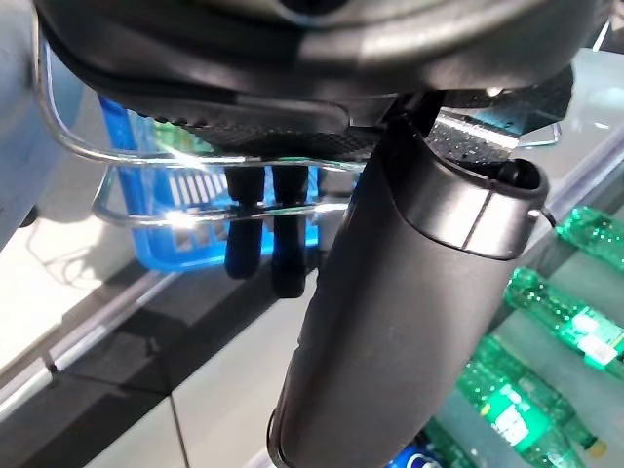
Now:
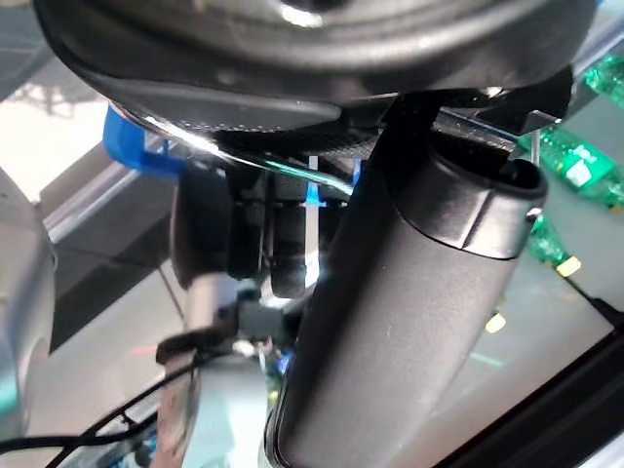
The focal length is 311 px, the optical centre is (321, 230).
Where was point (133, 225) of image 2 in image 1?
[145, 347]
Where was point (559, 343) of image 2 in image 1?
out of view
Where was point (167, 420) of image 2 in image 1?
out of view
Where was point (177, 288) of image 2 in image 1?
[187, 422]
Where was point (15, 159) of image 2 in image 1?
[42, 282]
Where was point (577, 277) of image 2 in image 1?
out of view
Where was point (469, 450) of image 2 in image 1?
out of view
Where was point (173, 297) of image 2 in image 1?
[180, 435]
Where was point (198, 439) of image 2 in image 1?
out of view
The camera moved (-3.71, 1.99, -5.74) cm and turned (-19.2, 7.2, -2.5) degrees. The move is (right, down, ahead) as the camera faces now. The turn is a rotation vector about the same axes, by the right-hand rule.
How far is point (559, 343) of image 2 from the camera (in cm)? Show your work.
Same point in image 1: out of view, so can't triangulate
Depth by eye ≈ 64.1 cm
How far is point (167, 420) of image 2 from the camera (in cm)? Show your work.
Same point in image 1: out of view, so can't triangulate
Depth by eye ≈ 19.3 cm
